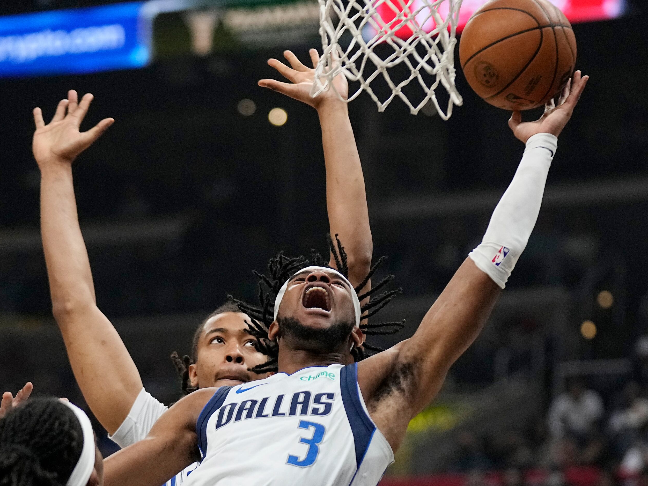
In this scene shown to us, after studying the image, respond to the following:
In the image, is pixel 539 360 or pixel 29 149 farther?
pixel 29 149

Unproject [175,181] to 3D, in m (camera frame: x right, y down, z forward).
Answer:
(-2.43, -1.01, 32.52)

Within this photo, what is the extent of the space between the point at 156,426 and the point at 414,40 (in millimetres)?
1893

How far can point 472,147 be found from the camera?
2980 centimetres

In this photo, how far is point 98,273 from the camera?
99.7 feet

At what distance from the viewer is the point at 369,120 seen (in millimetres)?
27370

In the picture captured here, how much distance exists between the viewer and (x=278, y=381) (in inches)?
221

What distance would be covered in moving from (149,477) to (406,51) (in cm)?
183

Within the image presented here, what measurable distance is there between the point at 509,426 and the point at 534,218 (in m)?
16.8

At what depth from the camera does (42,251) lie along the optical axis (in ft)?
99.3

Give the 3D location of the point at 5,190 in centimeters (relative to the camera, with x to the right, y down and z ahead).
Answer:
(-512, -84, 3196)

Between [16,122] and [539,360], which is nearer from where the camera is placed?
[539,360]

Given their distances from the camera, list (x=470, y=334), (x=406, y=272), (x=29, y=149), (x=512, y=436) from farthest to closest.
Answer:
(x=29, y=149)
(x=406, y=272)
(x=512, y=436)
(x=470, y=334)

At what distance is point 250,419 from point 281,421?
0.41ft

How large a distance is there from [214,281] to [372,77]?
20.8m

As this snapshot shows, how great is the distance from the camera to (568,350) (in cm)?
2330

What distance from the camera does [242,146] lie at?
32124 millimetres

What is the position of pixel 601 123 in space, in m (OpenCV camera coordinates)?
(3.94, -1.70, 28.24)

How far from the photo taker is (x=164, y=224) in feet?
100

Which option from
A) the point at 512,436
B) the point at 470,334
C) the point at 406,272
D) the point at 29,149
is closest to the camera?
the point at 470,334

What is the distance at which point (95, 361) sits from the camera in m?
6.78

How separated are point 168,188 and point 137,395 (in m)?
25.6

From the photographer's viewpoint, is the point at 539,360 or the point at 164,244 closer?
the point at 539,360
